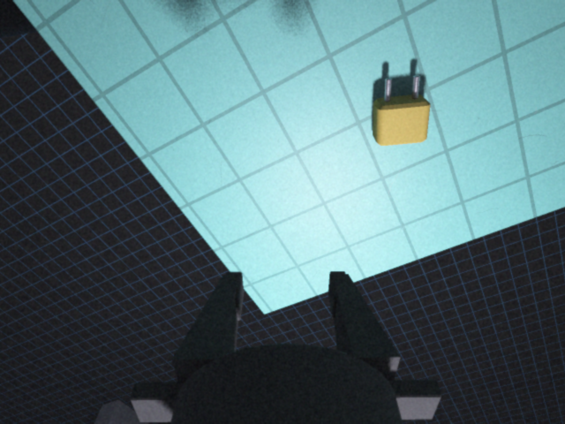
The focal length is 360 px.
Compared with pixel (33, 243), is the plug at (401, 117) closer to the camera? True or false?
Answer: True.
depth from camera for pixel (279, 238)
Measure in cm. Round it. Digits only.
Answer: 34
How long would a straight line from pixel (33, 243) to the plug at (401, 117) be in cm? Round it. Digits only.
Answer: 140
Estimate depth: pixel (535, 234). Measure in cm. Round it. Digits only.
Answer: 118
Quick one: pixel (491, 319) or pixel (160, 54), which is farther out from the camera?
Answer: pixel (491, 319)
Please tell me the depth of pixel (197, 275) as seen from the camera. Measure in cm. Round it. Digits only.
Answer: 132
